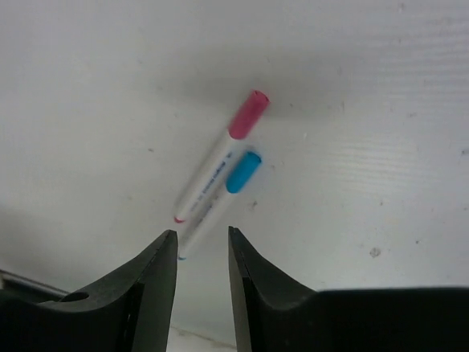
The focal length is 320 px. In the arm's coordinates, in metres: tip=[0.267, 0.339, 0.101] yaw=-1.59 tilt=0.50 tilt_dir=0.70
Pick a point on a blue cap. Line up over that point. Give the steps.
Blue cap: pixel (243, 173)
Spot straight below the gripper: (245, 169)
Error right in the picture ~ -0.001 m
Error up in the picture ~ -0.003 m
Picture right, in the arm's axes = (cos(yaw), sin(yaw)) = (cos(-1.59), sin(-1.59)) = (-0.019, -1.000)
Picture up, in the arm's axes = (-sin(yaw), cos(yaw)) = (1.000, -0.019)
Move = error right * picture right + error up * picture up = -0.001 * (-0.019, -1.000) + (-0.003) * (1.000, -0.019) = (-0.003, 0.001) m
Target = tip + move = (0.267, 0.339) + (-0.003, 0.001) = (0.264, 0.340) m
Distance to move = sqrt((-0.003)**2 + 0.001**2) = 0.003 m
Lined up before moving (within 0.02 m)? 0.003 < 0.02, so yes
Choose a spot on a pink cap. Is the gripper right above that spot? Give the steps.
Pink cap: pixel (250, 114)
Spot straight below the gripper: (245, 169)
Error right in the picture ~ 0.002 m
Error up in the picture ~ 0.038 m
Picture right, in the arm's axes = (cos(yaw), sin(yaw)) = (cos(-1.59), sin(-1.59)) = (-0.019, -1.000)
Picture up, in the arm's axes = (-sin(yaw), cos(yaw)) = (1.000, -0.019)
Move = error right * picture right + error up * picture up = 0.002 * (-0.019, -1.000) + 0.038 * (1.000, -0.019) = (0.038, -0.003) m
Target = tip + move = (0.267, 0.339) + (0.038, -0.003) = (0.305, 0.336) m
Distance to move = sqrt(0.038**2 + (-0.003)**2) = 0.038 m
Lined up (within 0.02 m)? 0.038 >= 0.02, so no
